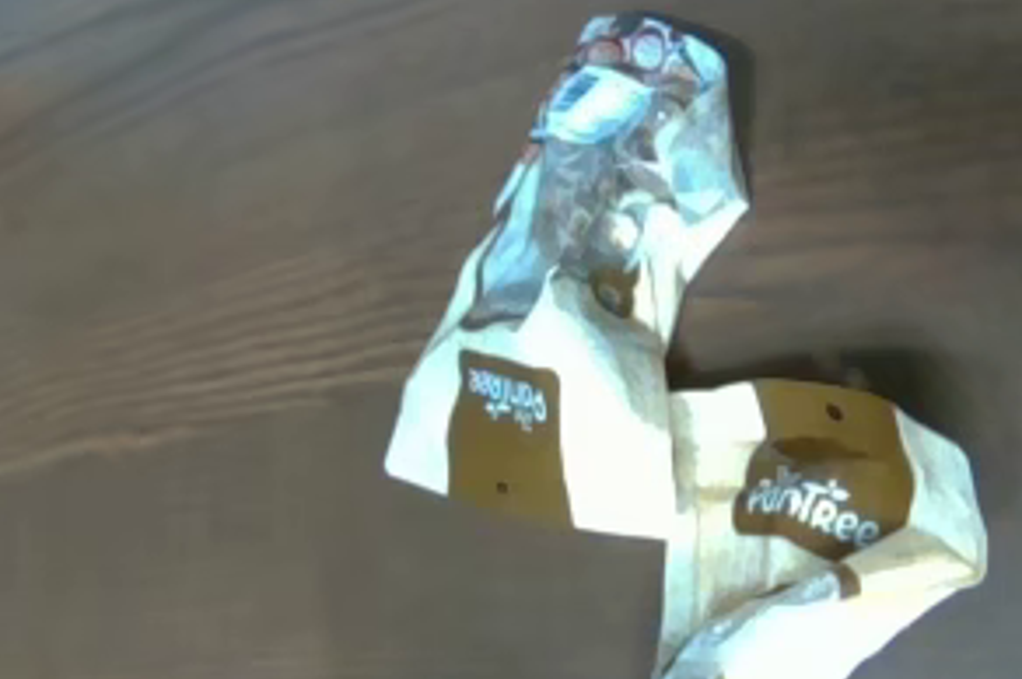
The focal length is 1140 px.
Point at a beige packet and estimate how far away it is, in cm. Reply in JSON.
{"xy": [533, 404], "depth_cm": 44.8}
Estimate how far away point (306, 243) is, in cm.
57.9
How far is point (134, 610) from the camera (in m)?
0.579
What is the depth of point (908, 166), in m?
0.448
